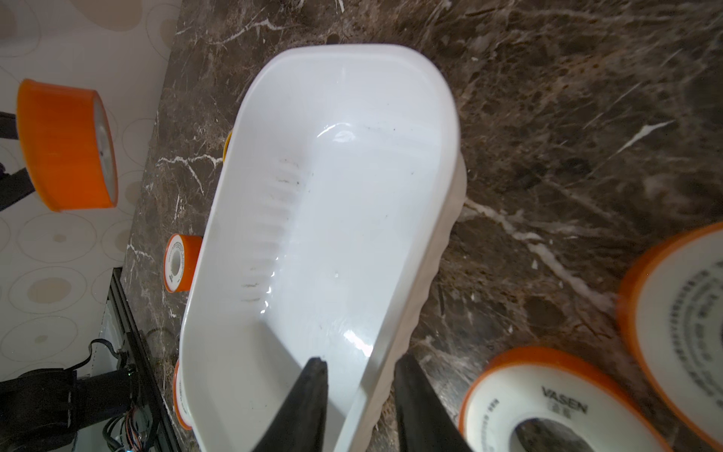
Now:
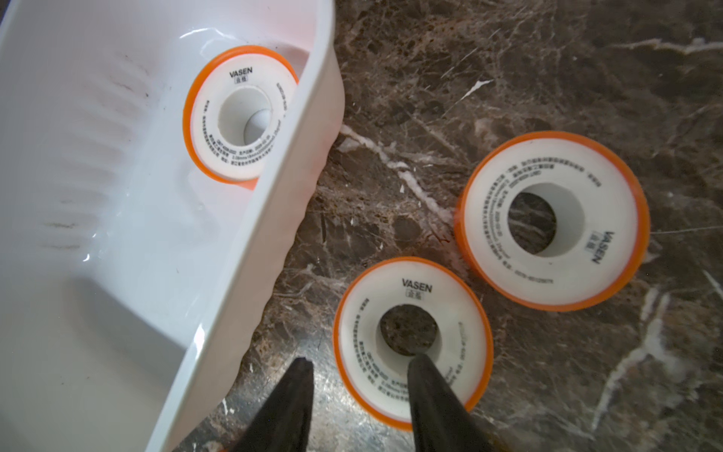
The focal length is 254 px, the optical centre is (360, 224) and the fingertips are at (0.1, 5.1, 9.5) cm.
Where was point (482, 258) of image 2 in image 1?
[671, 388]
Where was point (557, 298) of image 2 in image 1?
out of view
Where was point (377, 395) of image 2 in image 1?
out of view
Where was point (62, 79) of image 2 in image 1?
[251, 187]
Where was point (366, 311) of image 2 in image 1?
[495, 414]
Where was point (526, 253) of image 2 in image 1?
out of view
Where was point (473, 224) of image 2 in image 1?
[652, 335]
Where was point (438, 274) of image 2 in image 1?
[597, 393]
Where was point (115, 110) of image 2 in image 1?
[279, 199]
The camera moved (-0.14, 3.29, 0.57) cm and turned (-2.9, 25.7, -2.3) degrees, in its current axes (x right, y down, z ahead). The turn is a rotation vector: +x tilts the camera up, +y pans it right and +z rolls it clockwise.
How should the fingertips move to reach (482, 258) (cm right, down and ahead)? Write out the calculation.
In image 1: (671, 388)
Lens distortion: small
Without the rotation = (671, 388) rotated by (2.9, -25.7, 2.3) degrees = (471, 332)
Shift in y = 332 − 258 = 74 px
Pixels from centre = 332 − 224 = 108 px
Depth = (focal length × move down − pixels from centre × move ahead) / shift = (254 × 3.29 − 108 × 0.57) / 74 = (835.66 − 61.56) / 74 = 774.1 / 74 = 10.5 cm
Right of the camera = (x − centre x) × depth / focal length = (482 − 360) × 10.5 / 254 = 5.0 cm
Down from the camera = (y − centre y) × depth / focal length = (258 − 224) × 10.5 / 254 = 1.4 cm
From the fingertips = (right, down, depth) − fingertips = (5.0, 1.4, 10.5) − (0.1, 5.1, 9.5) = (4.9, -3.7, 1.0) cm
Would closing now pinch that exact spot? no
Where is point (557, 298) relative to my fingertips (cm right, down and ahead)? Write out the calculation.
In image 1: out of view, so can't triangulate
Depth by eye ≈ 10.7 cm
Right of the camera ≈ 8.3 cm
Down from the camera ≈ 2.9 cm
From the fingertips = (right, down, depth) − fingertips = (8.3, 2.9, 10.7) − (0.1, 5.1, 9.5) = (8.2, -2.2, 1.2) cm
Would closing now pinch that exact spot? no
